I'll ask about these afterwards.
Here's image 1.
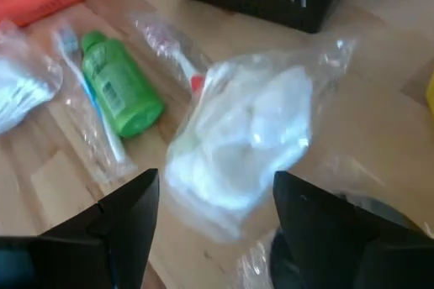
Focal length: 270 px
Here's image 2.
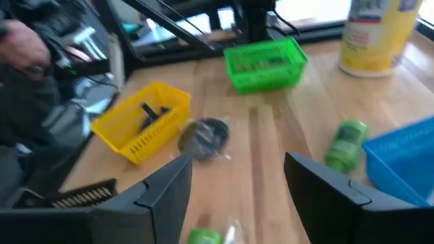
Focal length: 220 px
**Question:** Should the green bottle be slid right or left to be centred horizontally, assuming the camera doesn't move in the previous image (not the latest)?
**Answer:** right

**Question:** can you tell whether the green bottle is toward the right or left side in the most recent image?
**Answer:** right

